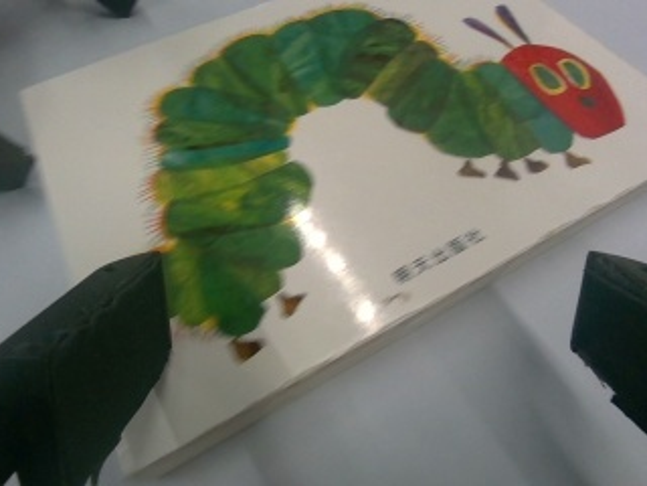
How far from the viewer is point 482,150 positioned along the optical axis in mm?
127

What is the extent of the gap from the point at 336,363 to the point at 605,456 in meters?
0.063

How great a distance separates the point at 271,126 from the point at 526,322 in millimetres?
87

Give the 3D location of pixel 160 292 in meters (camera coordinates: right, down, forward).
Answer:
(-0.030, 0.009, 0.081)

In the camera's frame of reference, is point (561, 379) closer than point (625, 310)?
No

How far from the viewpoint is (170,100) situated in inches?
5.19

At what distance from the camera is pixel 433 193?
120 mm

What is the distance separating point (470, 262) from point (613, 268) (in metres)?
0.039

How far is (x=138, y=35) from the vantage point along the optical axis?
0.182 metres

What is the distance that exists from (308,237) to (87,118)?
0.077m

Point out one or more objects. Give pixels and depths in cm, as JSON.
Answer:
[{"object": "book", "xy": [389, 193], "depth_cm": 10.8}]

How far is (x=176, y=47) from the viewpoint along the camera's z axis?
0.151 m

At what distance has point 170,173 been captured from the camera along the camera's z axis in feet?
0.368

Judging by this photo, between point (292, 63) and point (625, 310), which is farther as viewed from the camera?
point (292, 63)

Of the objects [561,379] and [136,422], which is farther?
[561,379]

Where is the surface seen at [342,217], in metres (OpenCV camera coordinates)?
(0.005, -0.006, 0.109)

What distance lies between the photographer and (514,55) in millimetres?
147

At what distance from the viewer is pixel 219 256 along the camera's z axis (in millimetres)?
98
